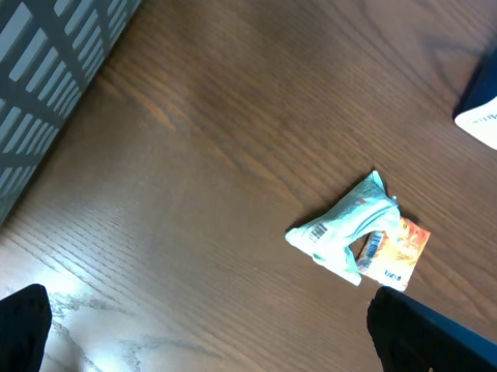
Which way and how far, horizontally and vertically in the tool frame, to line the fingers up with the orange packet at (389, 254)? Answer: 0.195m to the right; 0.150m down
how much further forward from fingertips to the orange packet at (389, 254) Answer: 0.218m
